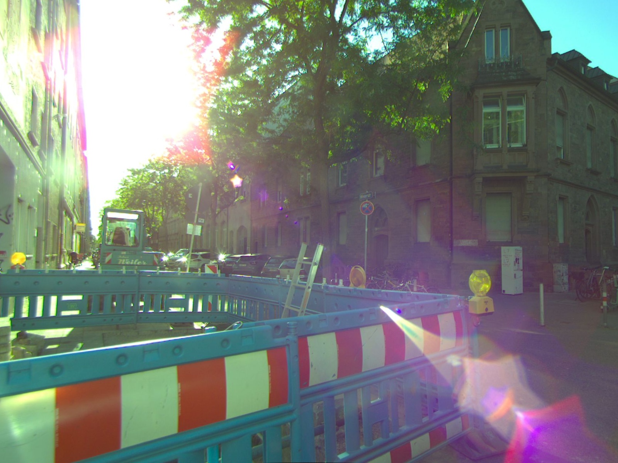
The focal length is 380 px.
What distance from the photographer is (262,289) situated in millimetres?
6747

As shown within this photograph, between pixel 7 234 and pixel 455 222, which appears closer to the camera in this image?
pixel 7 234

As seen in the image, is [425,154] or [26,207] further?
[425,154]

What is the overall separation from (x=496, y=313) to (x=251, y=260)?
1470 centimetres

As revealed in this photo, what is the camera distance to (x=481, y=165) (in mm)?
15105

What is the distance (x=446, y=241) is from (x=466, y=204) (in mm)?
1747

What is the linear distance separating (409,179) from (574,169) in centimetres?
761

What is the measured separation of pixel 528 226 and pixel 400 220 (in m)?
5.70

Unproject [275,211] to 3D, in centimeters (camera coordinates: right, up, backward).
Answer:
(-277, 162, -3178)

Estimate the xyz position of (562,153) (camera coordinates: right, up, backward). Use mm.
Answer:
(11500, 3417, -17207)

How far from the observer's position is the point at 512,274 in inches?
562

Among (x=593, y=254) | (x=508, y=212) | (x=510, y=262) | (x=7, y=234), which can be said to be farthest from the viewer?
(x=593, y=254)

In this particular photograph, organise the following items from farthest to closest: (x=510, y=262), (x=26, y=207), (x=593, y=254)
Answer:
(x=593, y=254) > (x=510, y=262) > (x=26, y=207)

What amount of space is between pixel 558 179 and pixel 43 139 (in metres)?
20.5

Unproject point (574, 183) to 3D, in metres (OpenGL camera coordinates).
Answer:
(12.36, 2.16, -17.61)

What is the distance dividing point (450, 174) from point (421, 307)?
7556mm

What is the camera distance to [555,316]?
380 inches

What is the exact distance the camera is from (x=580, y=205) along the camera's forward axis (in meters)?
18.0

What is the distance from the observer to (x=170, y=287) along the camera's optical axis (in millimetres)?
7661

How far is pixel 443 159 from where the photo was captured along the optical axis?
16.9 meters

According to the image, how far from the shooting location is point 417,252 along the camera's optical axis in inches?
710

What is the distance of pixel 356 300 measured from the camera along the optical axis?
12294 mm
